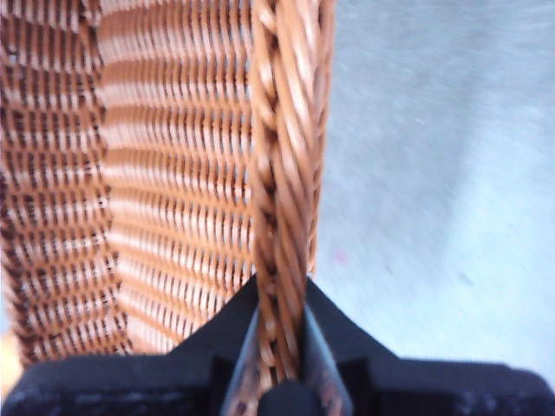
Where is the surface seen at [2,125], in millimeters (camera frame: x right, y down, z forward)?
(-149, -43, 206)

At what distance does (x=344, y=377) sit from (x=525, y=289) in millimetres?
266

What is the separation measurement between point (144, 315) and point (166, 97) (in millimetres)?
127

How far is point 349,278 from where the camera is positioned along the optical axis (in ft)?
0.99

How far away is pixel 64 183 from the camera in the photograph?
0.745 feet

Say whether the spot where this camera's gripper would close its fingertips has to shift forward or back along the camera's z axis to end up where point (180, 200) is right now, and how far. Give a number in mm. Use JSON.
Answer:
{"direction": "forward", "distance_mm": 67}

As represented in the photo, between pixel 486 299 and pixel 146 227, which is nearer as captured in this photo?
pixel 146 227

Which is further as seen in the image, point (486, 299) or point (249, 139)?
point (486, 299)

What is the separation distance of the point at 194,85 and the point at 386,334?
0.741 feet

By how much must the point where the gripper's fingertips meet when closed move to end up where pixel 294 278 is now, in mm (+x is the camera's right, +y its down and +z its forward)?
(3, -7, -29)

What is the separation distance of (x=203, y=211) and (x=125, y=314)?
0.10 meters

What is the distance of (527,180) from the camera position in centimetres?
26.4

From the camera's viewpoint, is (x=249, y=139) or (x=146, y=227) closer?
(x=249, y=139)

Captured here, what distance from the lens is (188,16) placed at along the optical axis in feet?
0.59

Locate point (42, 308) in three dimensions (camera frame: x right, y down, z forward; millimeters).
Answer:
(-138, 58, 224)

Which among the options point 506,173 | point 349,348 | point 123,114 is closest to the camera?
point 349,348

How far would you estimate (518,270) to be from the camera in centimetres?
27.2

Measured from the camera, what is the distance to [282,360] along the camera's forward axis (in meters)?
0.11

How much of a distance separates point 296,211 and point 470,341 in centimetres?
24.6

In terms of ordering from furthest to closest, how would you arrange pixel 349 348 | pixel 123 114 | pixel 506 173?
pixel 506 173 > pixel 123 114 > pixel 349 348

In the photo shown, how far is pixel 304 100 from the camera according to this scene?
0.09m

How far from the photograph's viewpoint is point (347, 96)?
28.6cm

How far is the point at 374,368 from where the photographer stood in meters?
0.06

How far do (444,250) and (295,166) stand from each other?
0.22 metres

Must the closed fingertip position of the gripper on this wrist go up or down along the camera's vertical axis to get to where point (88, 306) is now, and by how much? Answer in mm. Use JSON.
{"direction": "down", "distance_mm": 35}

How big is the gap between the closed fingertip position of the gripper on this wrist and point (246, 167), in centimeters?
6.2

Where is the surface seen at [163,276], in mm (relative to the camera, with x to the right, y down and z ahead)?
(-67, 39, 218)
